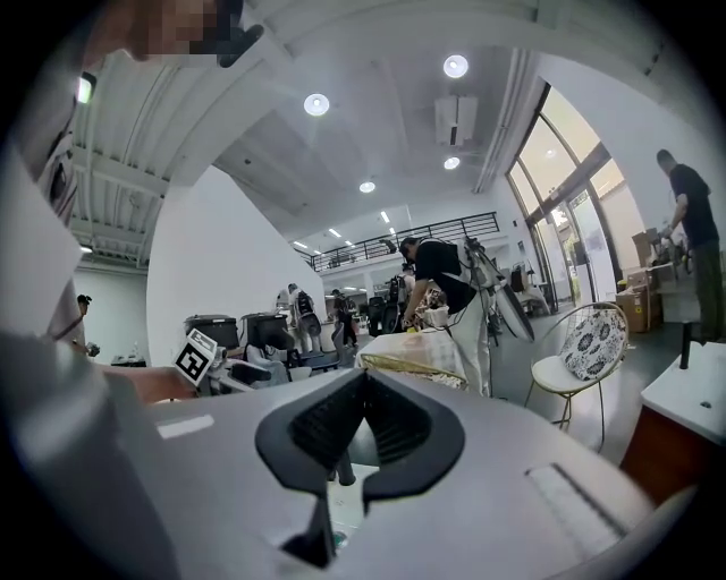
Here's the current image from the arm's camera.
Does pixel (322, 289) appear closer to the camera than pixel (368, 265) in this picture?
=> Yep
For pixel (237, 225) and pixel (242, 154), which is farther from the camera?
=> pixel (242, 154)
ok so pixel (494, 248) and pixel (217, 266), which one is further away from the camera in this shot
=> pixel (494, 248)
